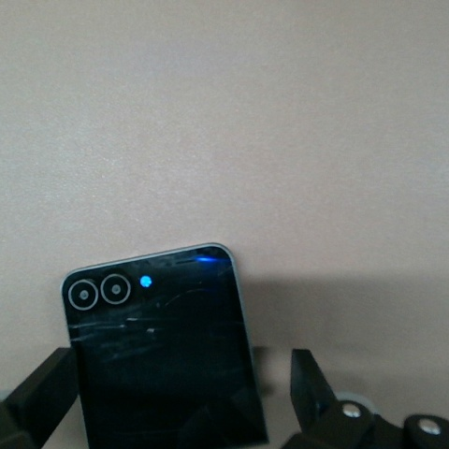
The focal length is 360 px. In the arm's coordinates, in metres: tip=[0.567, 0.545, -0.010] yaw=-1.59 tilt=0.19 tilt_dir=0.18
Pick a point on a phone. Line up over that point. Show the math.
Phone: at (156, 320)
Spot straight below the gripper: (188, 357)
Error right in the image ≈ -0.011 m
Error up in the image ≈ 0.020 m
Image right, in the arm's axes = (cos(yaw), sin(yaw)) = (cos(-1.59), sin(-1.59)) = (-0.019, -1.000)
Image up, in the arm's axes = (-sin(yaw), cos(yaw)) = (1.000, -0.019)
Move = error right × image right + error up × image up = -0.011 × (-0.019, -1.000) + 0.020 × (1.000, -0.019) = (0.020, 0.011) m
Target = tip + move = (0.567, 0.545) + (0.020, 0.011) = (0.587, 0.556) m
Distance to move = √(0.020² + 0.011²) = 0.023 m
Already lined up (within 0.02 m)? 0.023 ≥ 0.02, so no
